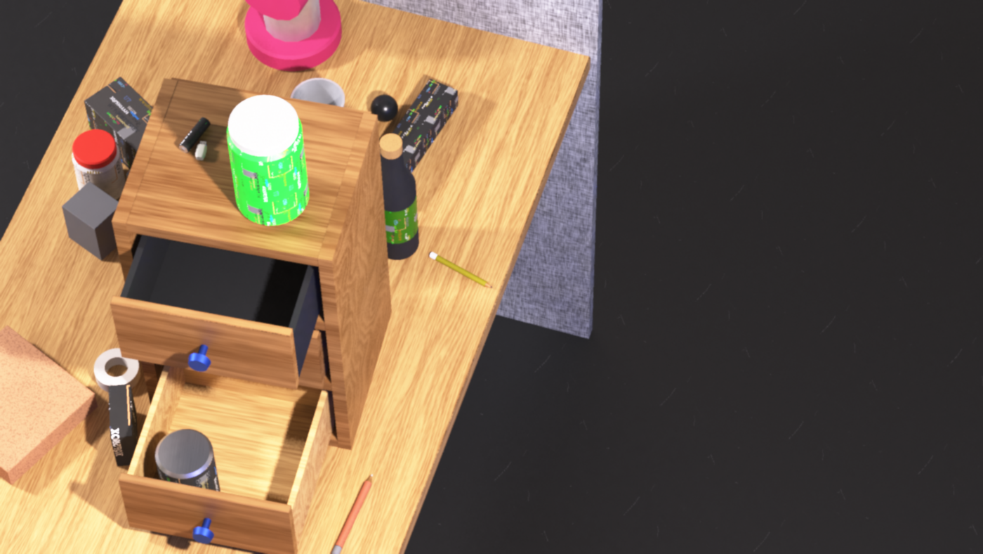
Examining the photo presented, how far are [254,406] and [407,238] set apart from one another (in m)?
0.32

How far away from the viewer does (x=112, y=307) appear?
341.7 centimetres

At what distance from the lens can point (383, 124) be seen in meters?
4.09

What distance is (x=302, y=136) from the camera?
3.52 metres

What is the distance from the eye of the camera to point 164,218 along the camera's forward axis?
3.45 m

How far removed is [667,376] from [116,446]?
1.27 meters

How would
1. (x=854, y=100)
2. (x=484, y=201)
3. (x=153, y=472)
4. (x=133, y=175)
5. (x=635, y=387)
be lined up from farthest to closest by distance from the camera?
(x=854, y=100), (x=635, y=387), (x=484, y=201), (x=153, y=472), (x=133, y=175)

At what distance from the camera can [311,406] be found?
149.46 inches

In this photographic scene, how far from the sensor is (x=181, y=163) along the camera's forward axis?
11.487 feet

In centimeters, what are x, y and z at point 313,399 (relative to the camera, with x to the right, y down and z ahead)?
(-23.6, 16.3, 378.3)

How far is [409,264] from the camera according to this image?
3948 millimetres

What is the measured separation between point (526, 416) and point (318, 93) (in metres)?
0.87

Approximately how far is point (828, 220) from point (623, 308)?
15.74 inches

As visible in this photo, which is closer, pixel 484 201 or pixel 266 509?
pixel 266 509

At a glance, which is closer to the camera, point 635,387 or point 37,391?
point 37,391

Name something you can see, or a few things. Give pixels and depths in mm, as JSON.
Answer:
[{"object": "pen", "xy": [352, 516], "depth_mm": 3713}]

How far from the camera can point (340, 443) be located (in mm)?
3773

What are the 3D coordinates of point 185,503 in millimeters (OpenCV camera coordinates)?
(-388, 287, 3611)
